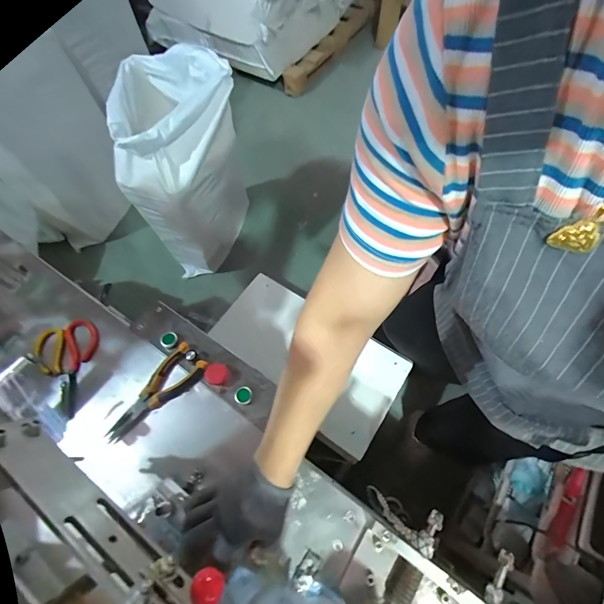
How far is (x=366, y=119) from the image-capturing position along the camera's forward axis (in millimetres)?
219

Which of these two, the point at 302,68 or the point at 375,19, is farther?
the point at 375,19

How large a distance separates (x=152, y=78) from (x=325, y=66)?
1421 mm

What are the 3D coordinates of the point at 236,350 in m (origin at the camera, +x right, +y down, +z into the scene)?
(-0.199, 0.147, 0.983)

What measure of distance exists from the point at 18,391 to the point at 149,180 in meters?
0.66

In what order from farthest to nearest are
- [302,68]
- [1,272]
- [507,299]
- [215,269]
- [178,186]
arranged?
[302,68] > [215,269] > [178,186] > [1,272] > [507,299]

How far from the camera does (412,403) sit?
44.54 inches

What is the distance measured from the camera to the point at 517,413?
16.73 inches

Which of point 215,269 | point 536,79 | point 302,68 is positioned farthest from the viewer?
point 302,68

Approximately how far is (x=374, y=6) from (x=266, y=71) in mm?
1061

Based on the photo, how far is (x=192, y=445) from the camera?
0.53m

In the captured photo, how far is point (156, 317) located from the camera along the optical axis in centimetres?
65.3

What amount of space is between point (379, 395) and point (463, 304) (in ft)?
2.33

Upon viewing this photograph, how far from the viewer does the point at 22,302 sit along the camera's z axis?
2.065 feet

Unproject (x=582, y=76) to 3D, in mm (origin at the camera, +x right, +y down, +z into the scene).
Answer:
(128, -103, 148)

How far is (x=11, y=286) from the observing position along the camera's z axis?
2.056ft

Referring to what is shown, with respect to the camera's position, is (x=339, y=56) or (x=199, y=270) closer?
(x=199, y=270)

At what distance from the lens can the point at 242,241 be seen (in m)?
1.50

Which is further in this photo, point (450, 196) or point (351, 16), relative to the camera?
point (351, 16)

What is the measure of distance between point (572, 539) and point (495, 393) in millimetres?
374

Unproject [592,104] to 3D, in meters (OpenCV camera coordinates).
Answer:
(0.133, -0.090, 0.148)

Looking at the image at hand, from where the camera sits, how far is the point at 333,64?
79.18 inches

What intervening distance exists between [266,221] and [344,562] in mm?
1459
